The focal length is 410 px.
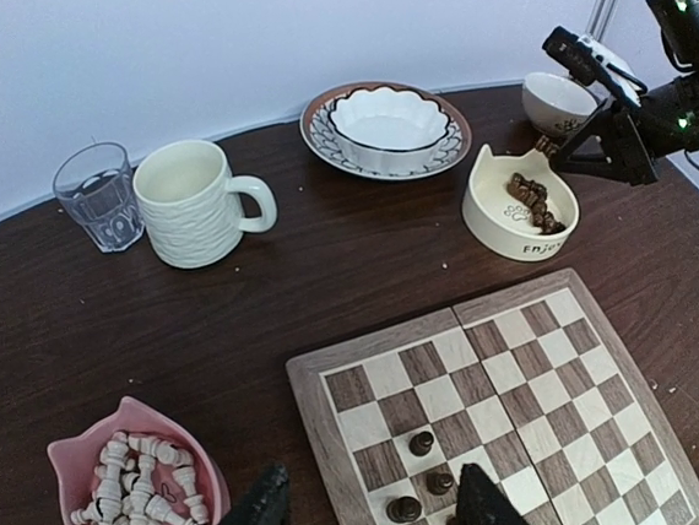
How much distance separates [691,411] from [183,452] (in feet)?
1.51

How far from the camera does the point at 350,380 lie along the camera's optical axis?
0.980 ft

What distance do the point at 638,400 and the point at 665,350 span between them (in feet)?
0.33

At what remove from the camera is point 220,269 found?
15.26 inches

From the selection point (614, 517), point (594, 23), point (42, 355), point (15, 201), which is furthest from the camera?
point (594, 23)

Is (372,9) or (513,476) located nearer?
(513,476)

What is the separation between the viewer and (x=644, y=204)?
1.553 feet

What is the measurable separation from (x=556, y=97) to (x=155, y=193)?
0.58 meters

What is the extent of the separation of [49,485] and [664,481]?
0.51 meters

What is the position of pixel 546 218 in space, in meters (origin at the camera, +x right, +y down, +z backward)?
(0.212, -0.048, -0.409)

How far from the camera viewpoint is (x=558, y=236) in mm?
374

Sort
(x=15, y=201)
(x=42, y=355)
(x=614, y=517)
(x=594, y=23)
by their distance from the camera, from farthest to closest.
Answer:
(x=594, y=23) > (x=15, y=201) > (x=42, y=355) > (x=614, y=517)

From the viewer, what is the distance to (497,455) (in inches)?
10.33

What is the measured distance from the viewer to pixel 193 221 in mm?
341

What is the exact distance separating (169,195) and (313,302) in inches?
7.01

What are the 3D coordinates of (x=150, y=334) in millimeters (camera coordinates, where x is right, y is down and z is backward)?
(-181, 64, -342)

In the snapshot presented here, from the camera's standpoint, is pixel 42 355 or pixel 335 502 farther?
pixel 42 355

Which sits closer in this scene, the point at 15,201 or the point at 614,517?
the point at 614,517

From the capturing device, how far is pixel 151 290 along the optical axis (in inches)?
14.60

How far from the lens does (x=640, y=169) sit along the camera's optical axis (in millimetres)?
266

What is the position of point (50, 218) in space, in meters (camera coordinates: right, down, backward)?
(-0.377, -0.056, -0.427)

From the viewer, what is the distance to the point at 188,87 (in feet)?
1.53

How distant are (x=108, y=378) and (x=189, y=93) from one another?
354 millimetres
